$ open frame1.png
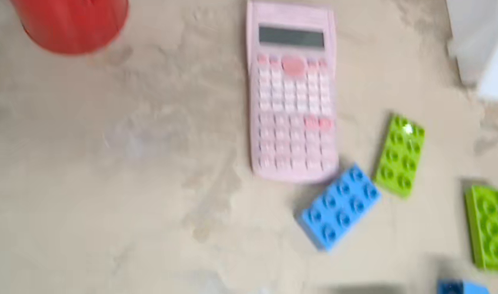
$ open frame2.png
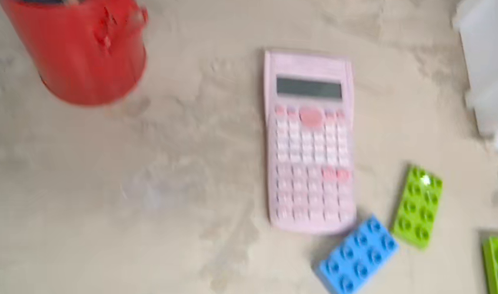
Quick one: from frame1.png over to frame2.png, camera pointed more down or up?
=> up
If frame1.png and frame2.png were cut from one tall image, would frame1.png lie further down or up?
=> down
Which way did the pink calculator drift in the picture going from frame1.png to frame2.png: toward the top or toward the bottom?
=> toward the bottom
